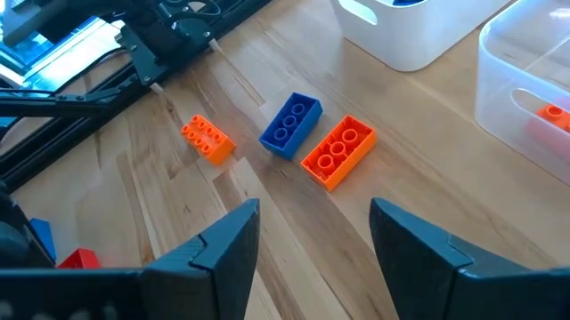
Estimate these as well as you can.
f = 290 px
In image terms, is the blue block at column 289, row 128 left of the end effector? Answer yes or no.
yes

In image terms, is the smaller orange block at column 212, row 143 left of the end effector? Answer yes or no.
yes

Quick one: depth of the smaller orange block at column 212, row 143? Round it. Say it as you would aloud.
thirty-one centimetres

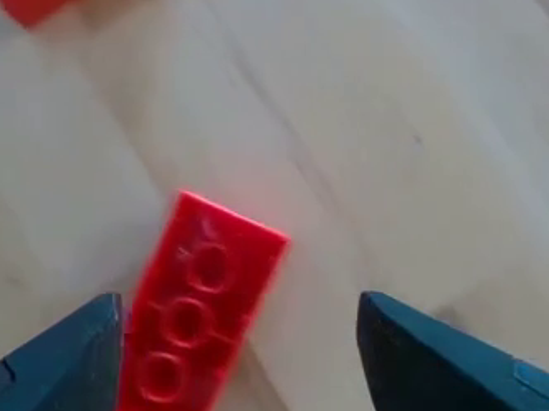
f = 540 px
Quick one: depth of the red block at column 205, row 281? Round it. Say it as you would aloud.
fourteen centimetres

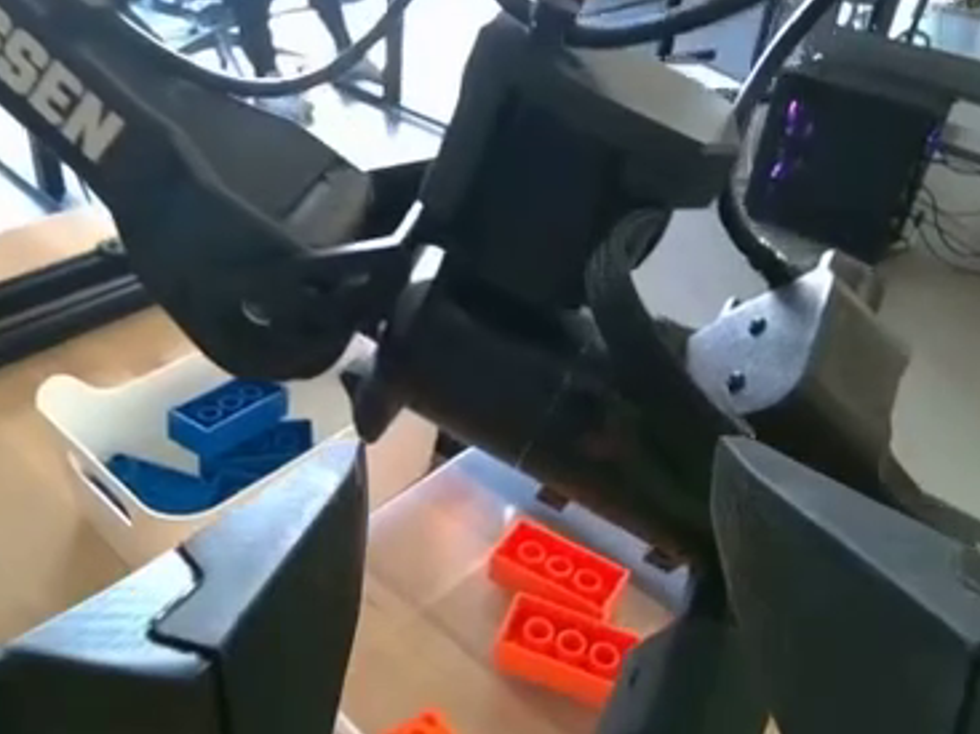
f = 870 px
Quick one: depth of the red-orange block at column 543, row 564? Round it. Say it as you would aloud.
forty-five centimetres

